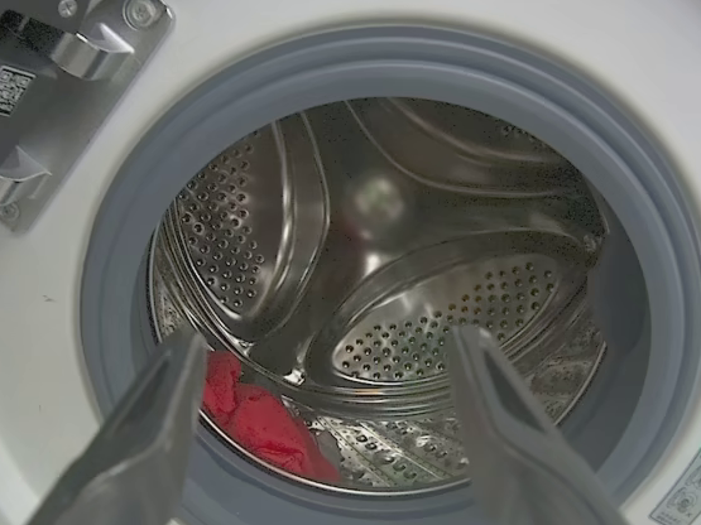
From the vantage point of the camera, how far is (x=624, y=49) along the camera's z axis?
0.288 metres

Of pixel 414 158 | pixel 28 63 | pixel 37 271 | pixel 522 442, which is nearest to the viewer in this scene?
pixel 522 442

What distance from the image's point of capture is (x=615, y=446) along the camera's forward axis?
356 mm

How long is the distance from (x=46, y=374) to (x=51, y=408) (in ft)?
0.078

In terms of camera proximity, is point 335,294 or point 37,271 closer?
point 37,271

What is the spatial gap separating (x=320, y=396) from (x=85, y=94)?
54.3 centimetres

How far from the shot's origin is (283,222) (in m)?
0.719

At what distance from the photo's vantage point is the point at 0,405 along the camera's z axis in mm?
368

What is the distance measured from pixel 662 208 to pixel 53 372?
1.126 ft

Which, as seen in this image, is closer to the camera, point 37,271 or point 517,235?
point 37,271

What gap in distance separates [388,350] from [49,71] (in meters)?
0.563

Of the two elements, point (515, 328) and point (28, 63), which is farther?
point (515, 328)

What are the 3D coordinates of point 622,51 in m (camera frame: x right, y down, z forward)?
(0.121, -0.094, 0.288)

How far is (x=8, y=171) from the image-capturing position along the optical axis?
0.301 metres

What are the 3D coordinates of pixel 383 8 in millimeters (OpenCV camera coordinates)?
(14, -114, 290)

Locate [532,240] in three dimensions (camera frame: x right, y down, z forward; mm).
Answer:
(205, -23, 719)

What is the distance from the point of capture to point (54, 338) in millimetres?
354

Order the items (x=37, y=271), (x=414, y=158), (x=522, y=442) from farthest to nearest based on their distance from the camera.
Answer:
(x=414, y=158)
(x=37, y=271)
(x=522, y=442)

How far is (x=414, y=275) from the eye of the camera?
2.396 ft

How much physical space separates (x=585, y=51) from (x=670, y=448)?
0.227m

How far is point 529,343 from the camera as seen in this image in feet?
2.489

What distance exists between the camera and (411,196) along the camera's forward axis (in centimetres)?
70.0

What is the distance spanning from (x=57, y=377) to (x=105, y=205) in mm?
115
